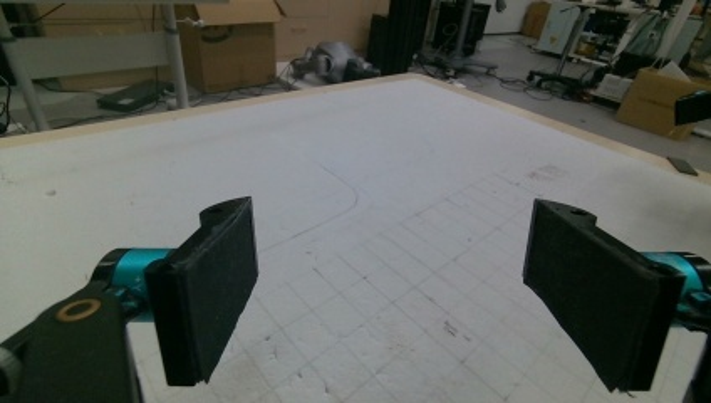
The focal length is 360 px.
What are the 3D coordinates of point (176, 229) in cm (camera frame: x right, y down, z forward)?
(-11.6, 1.9, 23.7)

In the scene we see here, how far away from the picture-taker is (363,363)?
6.76 inches

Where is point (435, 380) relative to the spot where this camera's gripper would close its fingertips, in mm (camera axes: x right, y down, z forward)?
(27, 77, 56)

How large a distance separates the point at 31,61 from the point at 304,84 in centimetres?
144.9

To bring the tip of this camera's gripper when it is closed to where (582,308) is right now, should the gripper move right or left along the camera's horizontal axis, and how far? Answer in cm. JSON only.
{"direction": "right", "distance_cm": 3.8}

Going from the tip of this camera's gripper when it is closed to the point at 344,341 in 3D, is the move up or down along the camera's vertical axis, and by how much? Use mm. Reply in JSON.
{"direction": "down", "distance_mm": 64}

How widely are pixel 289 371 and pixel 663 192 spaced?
0.40 meters

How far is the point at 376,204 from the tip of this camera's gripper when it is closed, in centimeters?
17.3

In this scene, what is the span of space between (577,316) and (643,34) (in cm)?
419.4

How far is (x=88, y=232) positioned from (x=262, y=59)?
94.25 inches

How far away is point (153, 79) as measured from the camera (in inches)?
83.26

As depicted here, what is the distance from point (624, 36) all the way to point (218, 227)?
429.0 cm

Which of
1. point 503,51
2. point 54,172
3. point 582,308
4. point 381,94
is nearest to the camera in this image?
point 582,308

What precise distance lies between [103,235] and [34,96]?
1.68m

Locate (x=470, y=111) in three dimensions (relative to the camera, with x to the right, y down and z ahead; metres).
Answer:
(0.161, -0.123, 0.504)

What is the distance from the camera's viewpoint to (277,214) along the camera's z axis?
262 millimetres

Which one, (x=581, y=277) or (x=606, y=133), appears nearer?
(x=581, y=277)

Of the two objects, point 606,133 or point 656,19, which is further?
point 656,19

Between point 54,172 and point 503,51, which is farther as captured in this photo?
point 503,51

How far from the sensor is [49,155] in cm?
29.7

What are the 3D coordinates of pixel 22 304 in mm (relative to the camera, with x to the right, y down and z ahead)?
(-164, 52, 178)

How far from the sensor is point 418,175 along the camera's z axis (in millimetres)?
332

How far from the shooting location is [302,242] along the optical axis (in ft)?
0.78

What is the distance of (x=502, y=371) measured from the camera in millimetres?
176

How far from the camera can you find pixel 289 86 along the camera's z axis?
247.2 centimetres

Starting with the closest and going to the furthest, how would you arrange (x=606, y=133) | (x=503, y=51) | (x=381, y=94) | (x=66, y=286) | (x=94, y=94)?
(x=66, y=286)
(x=381, y=94)
(x=94, y=94)
(x=606, y=133)
(x=503, y=51)

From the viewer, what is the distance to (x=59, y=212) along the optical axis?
0.785 ft
